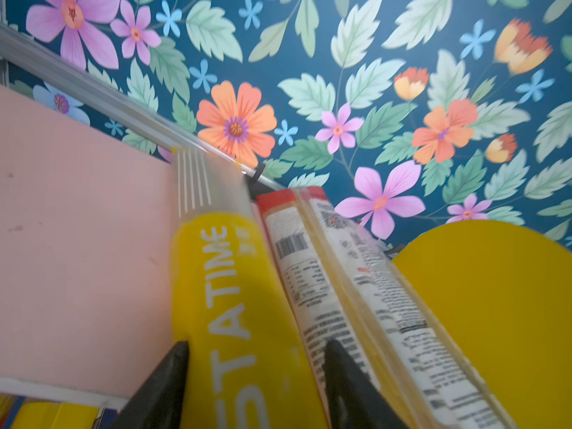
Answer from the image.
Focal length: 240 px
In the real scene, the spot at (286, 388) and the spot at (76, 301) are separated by 10.7cm, point to point.
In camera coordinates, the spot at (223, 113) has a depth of 33.8cm.
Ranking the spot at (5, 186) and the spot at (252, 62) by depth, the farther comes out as the spot at (252, 62).
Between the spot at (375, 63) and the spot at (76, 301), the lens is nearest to the spot at (76, 301).
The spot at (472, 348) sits 25.1cm from the camera.
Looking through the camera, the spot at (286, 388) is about 9.3cm away.
